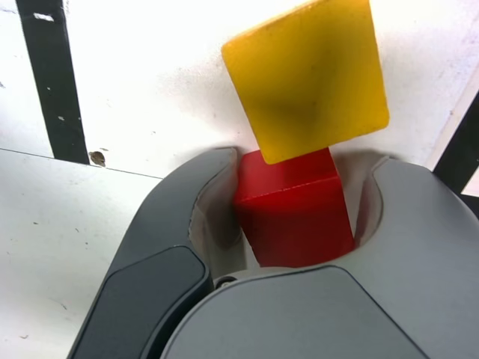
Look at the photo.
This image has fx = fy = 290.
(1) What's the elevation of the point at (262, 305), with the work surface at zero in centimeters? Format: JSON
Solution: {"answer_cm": 9.2}
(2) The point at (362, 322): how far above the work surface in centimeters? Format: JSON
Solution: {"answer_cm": 9.5}
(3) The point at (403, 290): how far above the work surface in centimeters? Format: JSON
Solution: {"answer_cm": 8.8}
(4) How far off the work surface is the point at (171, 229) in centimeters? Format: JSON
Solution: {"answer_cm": 6.8}
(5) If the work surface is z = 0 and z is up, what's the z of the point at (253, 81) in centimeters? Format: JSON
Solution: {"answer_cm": 4.0}
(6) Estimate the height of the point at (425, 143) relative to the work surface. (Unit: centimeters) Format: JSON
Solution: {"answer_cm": 0.0}
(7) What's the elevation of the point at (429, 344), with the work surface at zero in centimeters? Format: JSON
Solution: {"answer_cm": 9.8}
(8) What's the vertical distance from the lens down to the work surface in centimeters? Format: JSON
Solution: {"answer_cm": 12.8}
